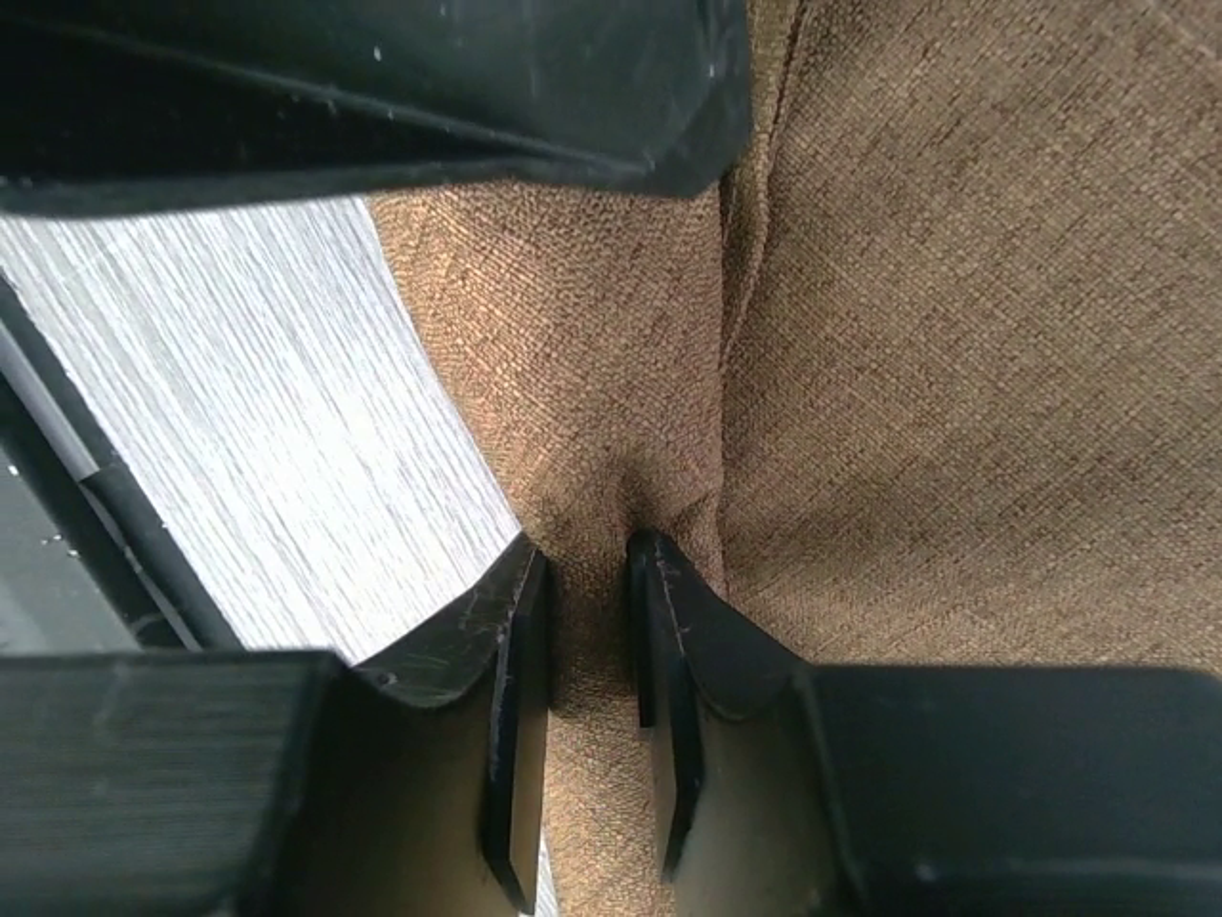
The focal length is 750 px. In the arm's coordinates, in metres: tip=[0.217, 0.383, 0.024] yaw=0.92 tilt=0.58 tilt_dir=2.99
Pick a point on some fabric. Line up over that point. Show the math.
Fabric: at (902, 373)
Going straight down, the gripper lands at: (612, 530)
Offset right in the image ≈ 0.052 m
Offset up in the image ≈ 0.039 m
Image right, in the arm's axes = (cos(yaw), sin(yaw)) = (cos(0.92), sin(0.92)) = (0.606, 0.796)
Image up, in the arm's axes = (-sin(yaw), cos(yaw)) = (-0.796, 0.606)
Move = offset right · image right + offset up · image up = 0.052 · (0.606, 0.796) + 0.039 · (-0.796, 0.606) = (0.000, 0.065) m
Goal = tip + move = (0.217, 0.383) + (0.000, 0.065) = (0.217, 0.448) m
Length of the move = √(0.000² + 0.065²) = 0.065 m
Lined up before the move (within 0.02 m)? 0.065 ≥ 0.02, so no
